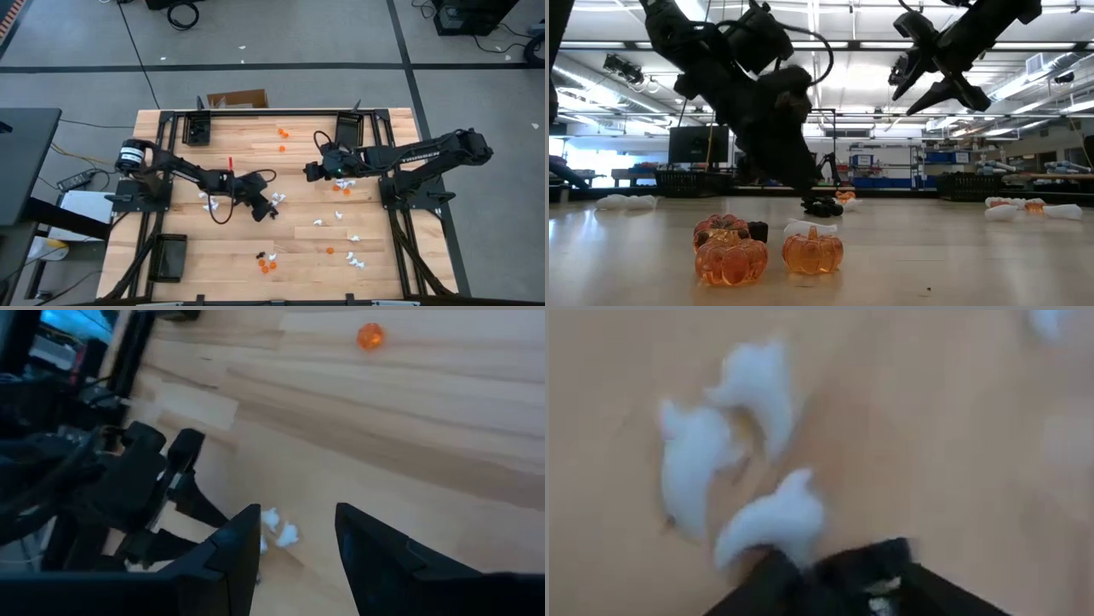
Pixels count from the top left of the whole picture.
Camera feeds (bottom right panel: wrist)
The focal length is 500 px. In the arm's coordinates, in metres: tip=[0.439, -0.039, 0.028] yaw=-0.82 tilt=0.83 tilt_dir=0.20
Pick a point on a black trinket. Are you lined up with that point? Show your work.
Black trinket: pixel (848, 607)
Spot straight below the gripper: (804, 597)
Offset right in the image ≈ 0.011 m
Offset up in the image ≈ -0.002 m
Image right, in the arm's axes = (cos(yaw), sin(yaw)) = (cos(-0.82), sin(-0.82)) = (0.682, -0.731)
Image up, in the arm's axes = (-sin(yaw), cos(yaw)) = (0.731, 0.682)
Move = offset right · image right + offset up · image up = 0.011 · (0.682, -0.731) + (-0.002) · (0.731, 0.682) = (0.006, -0.009) m
New position = tip + move = (0.439, -0.039) + (0.006, -0.009) = (0.445, -0.048) m
Length of the move = √(0.006² + (-0.009)²) = 0.011 m
Lined up (within 0.02 m)? 0.011 < 0.02, so yes
